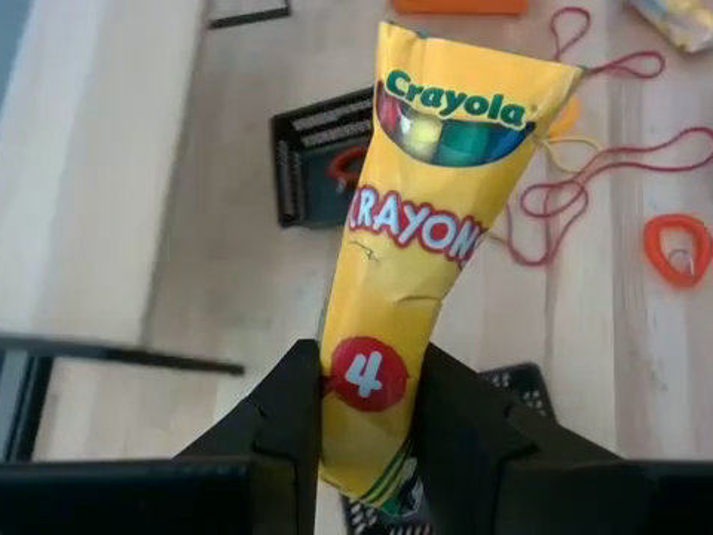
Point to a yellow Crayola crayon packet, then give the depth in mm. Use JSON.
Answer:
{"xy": [422, 254], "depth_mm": 85}

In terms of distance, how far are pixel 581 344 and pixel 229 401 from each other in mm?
300

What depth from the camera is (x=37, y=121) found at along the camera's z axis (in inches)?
15.13

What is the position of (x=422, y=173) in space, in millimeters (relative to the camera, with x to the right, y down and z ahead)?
(11, -16, 83)

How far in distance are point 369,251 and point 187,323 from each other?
42.0cm

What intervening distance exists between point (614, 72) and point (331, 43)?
0.878ft

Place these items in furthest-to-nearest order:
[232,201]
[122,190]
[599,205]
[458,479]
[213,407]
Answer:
[232,201] → [213,407] → [599,205] → [122,190] → [458,479]

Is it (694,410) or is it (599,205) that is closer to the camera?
(694,410)

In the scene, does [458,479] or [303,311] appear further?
[303,311]

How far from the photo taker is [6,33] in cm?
189.8

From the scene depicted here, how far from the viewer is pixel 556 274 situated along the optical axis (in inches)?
15.63

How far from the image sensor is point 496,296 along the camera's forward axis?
1.323 feet

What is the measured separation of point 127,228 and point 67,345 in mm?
90

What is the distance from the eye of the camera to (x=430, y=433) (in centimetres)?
8.7

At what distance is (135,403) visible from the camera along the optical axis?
17.96 inches

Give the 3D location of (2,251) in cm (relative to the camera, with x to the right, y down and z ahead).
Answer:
(-28.1, -1.2, 35.6)

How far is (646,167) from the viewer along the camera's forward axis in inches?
15.76

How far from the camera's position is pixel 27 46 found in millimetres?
412
